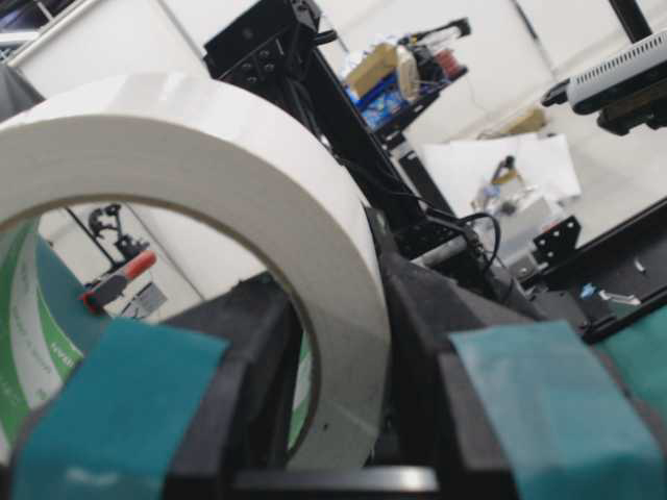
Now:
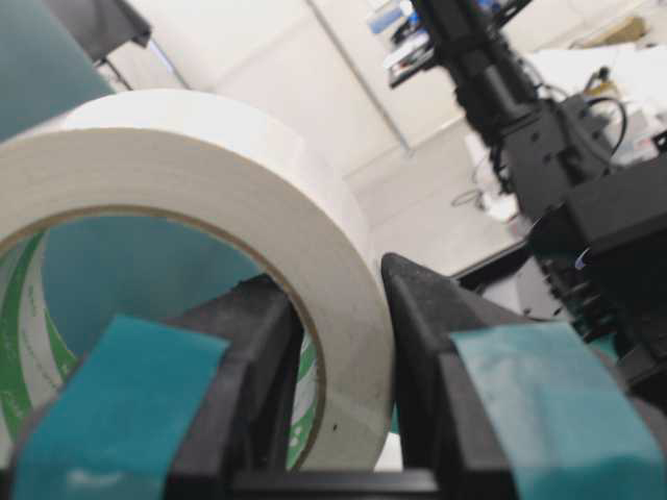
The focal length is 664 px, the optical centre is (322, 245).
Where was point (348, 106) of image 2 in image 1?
hidden
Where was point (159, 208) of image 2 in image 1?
moved
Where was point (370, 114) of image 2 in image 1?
hidden
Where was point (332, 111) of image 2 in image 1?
hidden
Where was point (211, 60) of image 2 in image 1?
hidden
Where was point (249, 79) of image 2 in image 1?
hidden
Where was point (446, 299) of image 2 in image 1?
on the gripper
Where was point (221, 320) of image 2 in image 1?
on the gripper
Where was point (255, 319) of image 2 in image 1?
on the gripper
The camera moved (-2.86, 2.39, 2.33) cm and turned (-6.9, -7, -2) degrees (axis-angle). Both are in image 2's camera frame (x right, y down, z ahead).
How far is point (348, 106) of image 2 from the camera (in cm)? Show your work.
In image 1: hidden, so can't triangulate
Estimated depth: about 373.6 cm
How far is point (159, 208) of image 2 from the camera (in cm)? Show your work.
In image 1: it moved, so can't triangulate
Estimated depth: about 11.7 cm
